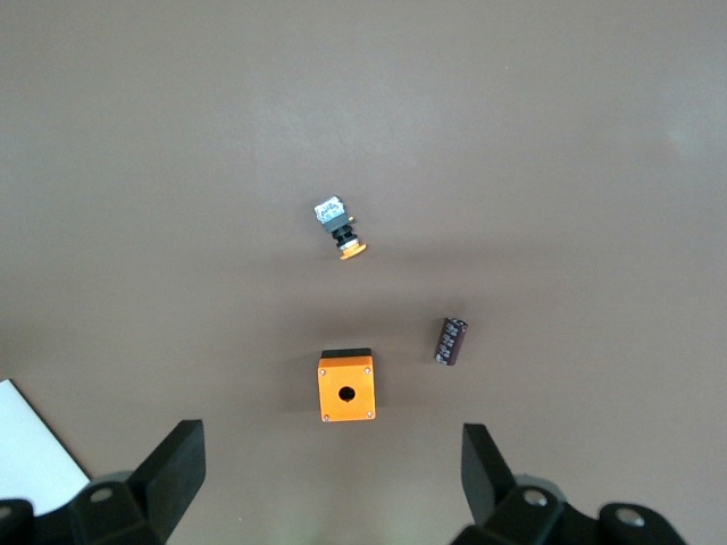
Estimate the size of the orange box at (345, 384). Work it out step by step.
True size ≈ 9.4 cm
Opposite edges: (344, 350), (348, 420)
Apparent size = √((348 − 344)² + (420 − 350)²) = 70 px
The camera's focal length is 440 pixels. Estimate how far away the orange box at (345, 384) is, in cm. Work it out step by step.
Depth = focal length × true size ÷ apparent size = 440 × 9.4 ÷ 70 = 59.1 cm
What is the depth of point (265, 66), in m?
0.55
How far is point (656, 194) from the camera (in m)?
0.59
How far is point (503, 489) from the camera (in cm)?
11.3
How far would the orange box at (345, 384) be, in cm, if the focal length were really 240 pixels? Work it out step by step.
Depth = focal length × true size ÷ apparent size = 240 × 9.4 ÷ 70 = 32.2 cm
